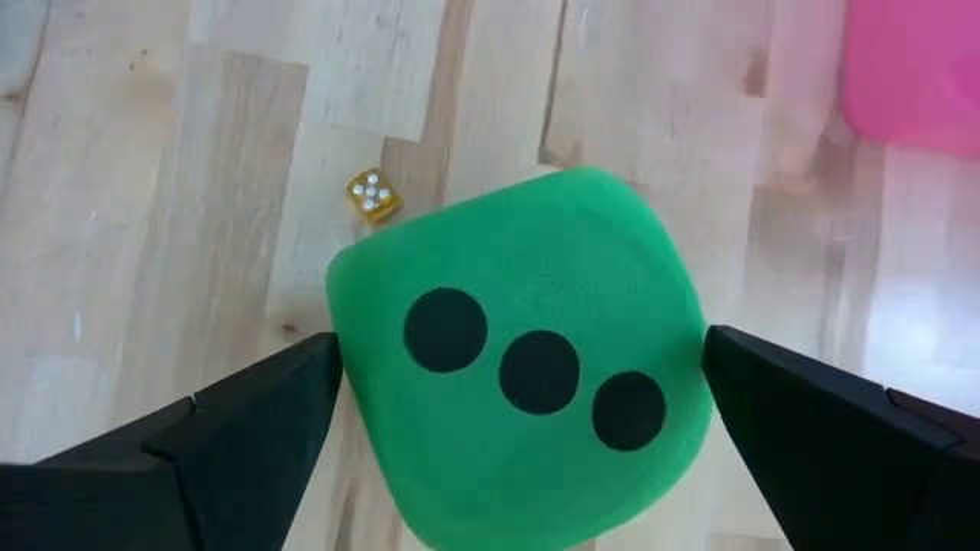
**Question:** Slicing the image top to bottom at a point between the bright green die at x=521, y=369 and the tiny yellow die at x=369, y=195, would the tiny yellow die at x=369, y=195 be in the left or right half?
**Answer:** left

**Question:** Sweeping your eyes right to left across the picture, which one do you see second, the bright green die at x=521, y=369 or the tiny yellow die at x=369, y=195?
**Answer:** the tiny yellow die

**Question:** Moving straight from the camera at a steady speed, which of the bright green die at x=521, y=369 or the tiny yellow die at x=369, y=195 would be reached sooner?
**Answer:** the bright green die

